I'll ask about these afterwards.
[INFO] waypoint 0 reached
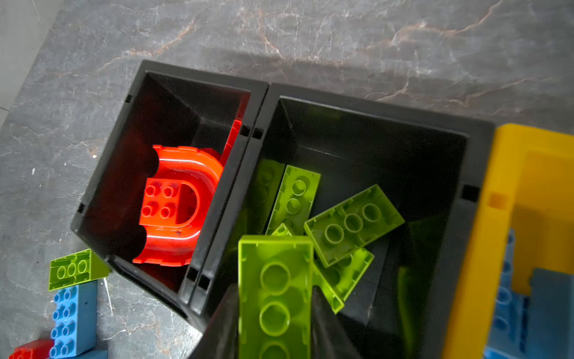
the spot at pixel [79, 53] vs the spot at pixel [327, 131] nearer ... The spot at pixel [327, 131]
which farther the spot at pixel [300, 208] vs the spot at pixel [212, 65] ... The spot at pixel [212, 65]
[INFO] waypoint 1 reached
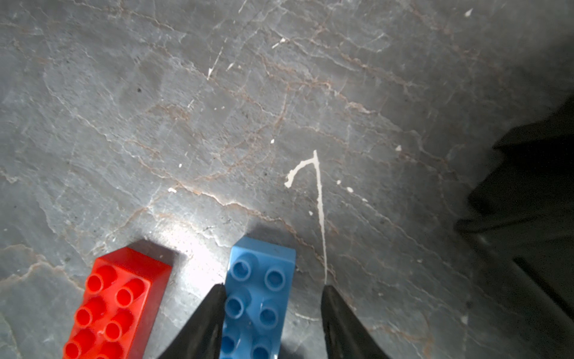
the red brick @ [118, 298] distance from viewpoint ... 9.5 centimeters
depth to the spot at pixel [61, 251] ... 12.3 centimeters
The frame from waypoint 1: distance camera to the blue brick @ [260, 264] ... 9.5 centimeters
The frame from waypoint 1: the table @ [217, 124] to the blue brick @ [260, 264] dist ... 7.6 centimeters
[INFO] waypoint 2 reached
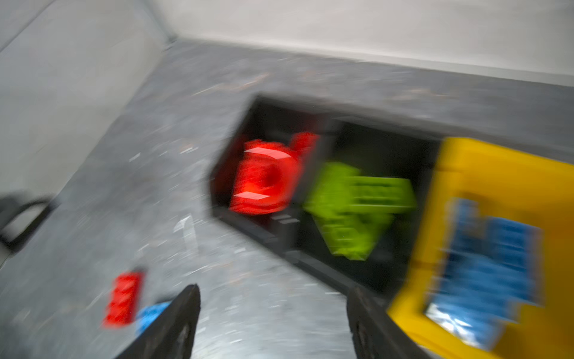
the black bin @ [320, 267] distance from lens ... 21.8 centimeters
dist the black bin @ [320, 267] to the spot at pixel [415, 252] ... 9.1 centimeters
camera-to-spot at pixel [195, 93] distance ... 45.7 centimeters
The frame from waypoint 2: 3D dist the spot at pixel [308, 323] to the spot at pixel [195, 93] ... 46.3 centimeters
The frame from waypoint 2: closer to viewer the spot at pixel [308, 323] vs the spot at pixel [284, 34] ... The spot at pixel [308, 323]
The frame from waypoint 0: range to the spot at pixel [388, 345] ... 11.5 centimeters
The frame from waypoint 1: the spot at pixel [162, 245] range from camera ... 11.9 centimeters
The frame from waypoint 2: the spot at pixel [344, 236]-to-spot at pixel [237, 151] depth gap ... 5.5 centimeters
